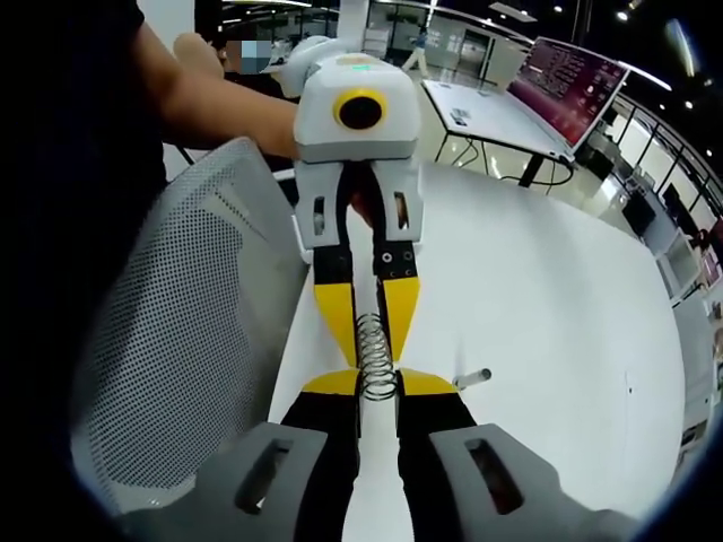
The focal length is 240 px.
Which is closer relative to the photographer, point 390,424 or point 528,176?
point 390,424

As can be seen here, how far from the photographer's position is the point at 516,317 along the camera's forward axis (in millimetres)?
275

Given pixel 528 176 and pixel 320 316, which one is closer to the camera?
pixel 320 316

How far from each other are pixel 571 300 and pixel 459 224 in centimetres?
24.2

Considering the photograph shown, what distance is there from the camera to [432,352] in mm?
245

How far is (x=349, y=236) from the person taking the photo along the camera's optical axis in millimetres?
335

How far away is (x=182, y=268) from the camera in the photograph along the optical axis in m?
0.153

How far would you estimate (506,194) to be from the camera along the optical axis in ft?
1.456

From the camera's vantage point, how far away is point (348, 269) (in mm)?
136

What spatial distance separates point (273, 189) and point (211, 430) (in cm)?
26.4

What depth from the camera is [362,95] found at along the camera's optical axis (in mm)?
97

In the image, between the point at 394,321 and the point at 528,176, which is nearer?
the point at 394,321

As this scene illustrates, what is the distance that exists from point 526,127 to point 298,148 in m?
0.457

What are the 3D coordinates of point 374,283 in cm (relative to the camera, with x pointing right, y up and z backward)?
(0.4, -2.1, -29.3)

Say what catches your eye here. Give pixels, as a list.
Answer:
- sleeve [67, 113]

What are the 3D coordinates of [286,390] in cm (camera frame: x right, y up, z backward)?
(-8.6, -12.6, -21.1)

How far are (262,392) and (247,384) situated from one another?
27 millimetres

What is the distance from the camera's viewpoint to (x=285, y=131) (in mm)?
204
